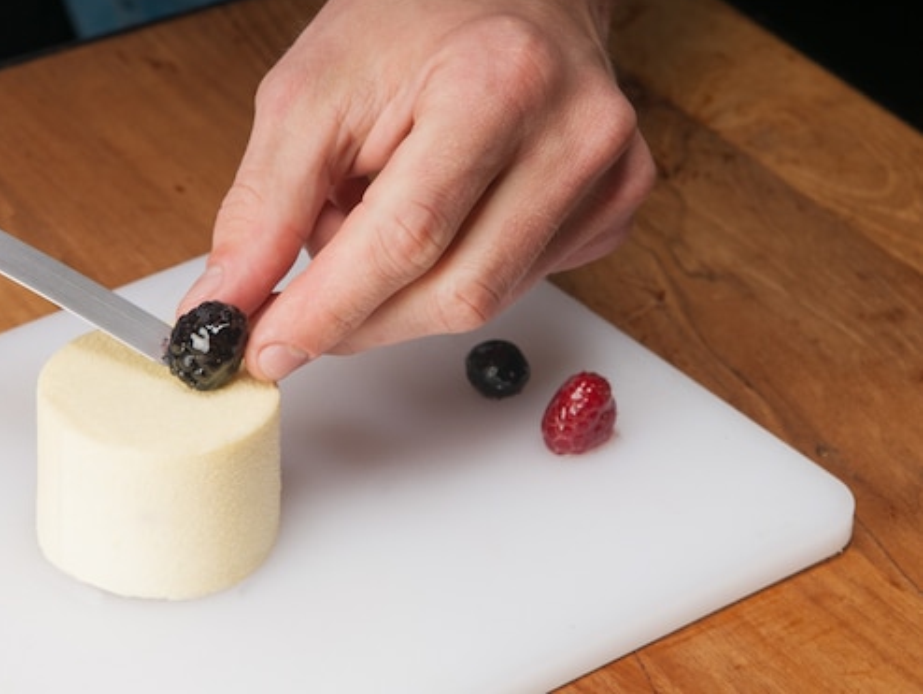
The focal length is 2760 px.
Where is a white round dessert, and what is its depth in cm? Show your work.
Pixel: (154, 474)
Edge pixels: (38, 380), (264, 560)
Size in pixels = √((264 - 38)² + (560 - 380)²) = 289 px
Real size ≈ 7.0 cm
Depth = focal length × real size / size in pixels = 2760 × 7.0 / 289 = 66.9 cm
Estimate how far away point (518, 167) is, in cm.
68.1
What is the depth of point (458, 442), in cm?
73.2
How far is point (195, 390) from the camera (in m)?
0.68
